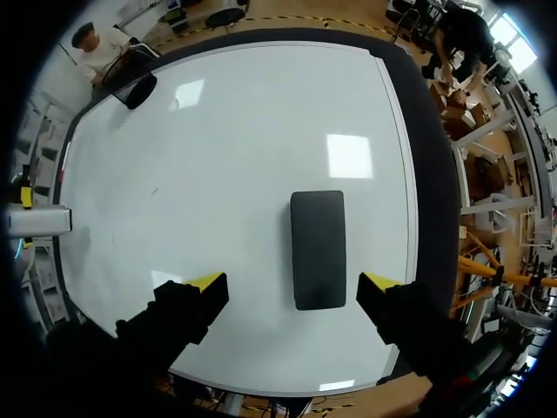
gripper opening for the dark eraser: 4.7 centimetres.
